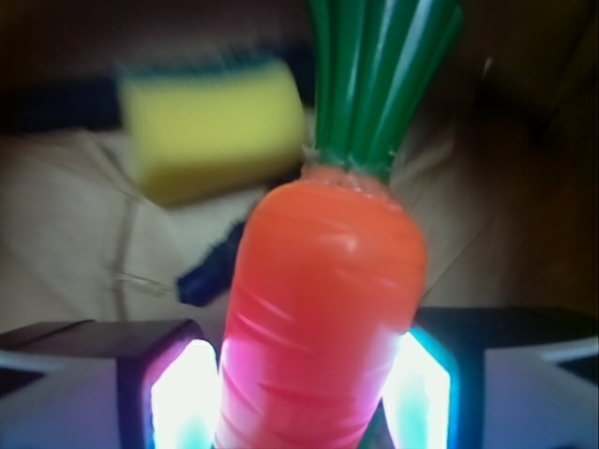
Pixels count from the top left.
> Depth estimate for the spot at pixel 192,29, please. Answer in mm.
About 118 mm from the camera.
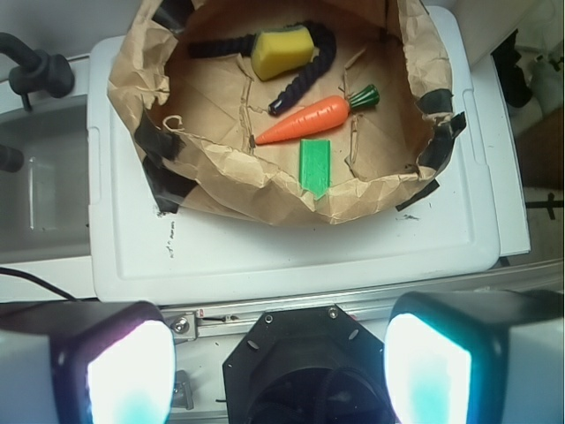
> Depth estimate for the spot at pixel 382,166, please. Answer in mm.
About 285 mm from the camera.
